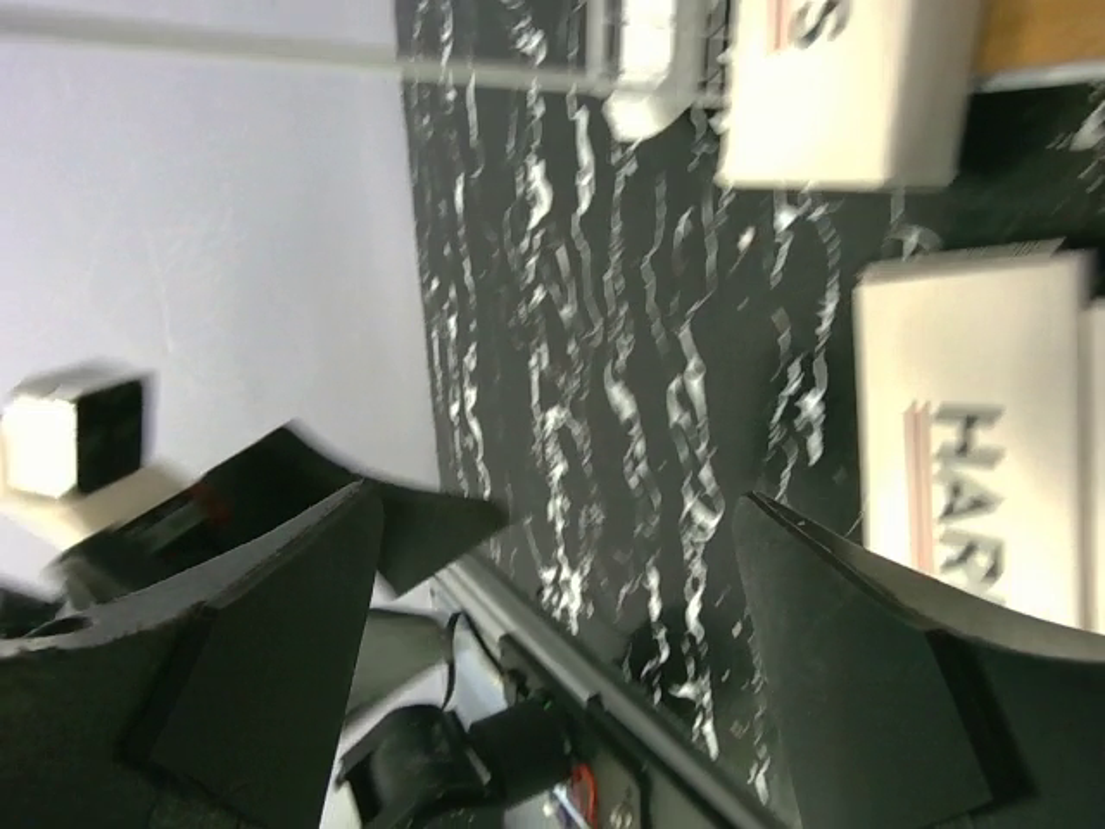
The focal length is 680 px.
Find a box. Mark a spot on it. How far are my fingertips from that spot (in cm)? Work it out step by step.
Where the fingertips would meet: at (551, 510), depth ≈ 14.9 cm
Box: at (850, 90), depth ≈ 16.7 cm
Forward = object depth - fingertip depth = 16.7 - 14.9 = 1.8 cm
Right of the fingertips ≈ 7.4 cm
Down from the fingertips ≈ -10.2 cm
Distance = √(forward² + right² + down²) = √(1.8² + 7.4² + (-10.2)²) = 12.7 cm
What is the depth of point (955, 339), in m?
0.168
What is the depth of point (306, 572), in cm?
10.8
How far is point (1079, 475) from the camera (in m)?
0.148
